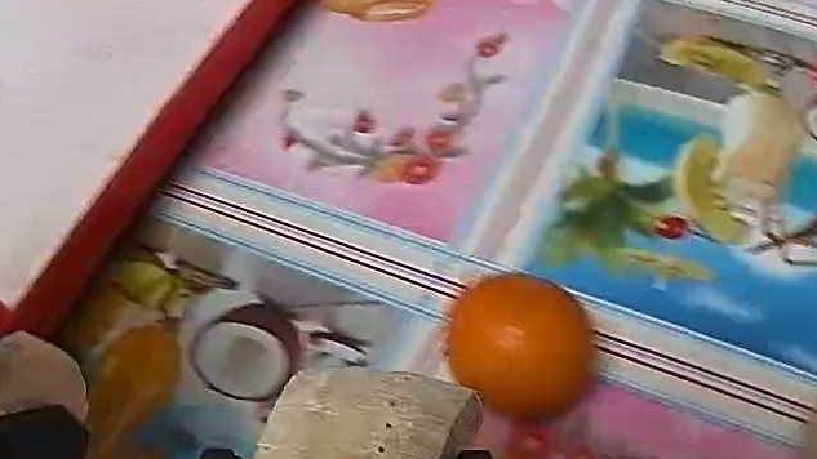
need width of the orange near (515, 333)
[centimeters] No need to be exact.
Around 3 cm across.
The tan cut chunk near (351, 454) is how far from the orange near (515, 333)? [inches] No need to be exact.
Somewhere around 3 in.
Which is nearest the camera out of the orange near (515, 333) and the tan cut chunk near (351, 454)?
I'd say the tan cut chunk.
